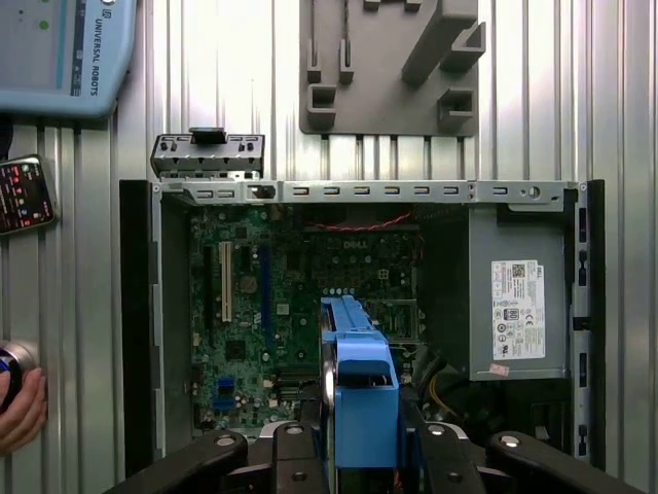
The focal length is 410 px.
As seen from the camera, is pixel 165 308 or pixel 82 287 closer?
pixel 165 308

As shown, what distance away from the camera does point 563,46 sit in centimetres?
48.2

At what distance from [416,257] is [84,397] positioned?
405 millimetres

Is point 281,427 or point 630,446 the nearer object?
point 281,427

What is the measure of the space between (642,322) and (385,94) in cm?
41.4

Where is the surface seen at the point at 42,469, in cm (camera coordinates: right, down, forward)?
(-32.1, 24.4, 45.1)

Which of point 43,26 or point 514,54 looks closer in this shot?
point 43,26

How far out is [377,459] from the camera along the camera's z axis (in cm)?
12.9

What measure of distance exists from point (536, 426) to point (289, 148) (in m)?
0.362

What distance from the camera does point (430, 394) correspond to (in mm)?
448

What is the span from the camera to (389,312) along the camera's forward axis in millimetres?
450

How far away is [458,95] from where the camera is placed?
0.435 meters

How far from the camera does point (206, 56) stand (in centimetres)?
46.0

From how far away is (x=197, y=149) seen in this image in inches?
13.02

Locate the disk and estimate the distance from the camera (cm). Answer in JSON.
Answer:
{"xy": [360, 382], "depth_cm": 13.5}

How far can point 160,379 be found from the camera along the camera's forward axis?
293 mm

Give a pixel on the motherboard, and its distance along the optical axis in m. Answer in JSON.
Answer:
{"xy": [248, 310], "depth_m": 0.445}

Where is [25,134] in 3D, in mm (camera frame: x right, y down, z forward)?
(-338, -131, 448)

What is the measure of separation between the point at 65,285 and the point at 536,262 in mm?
478
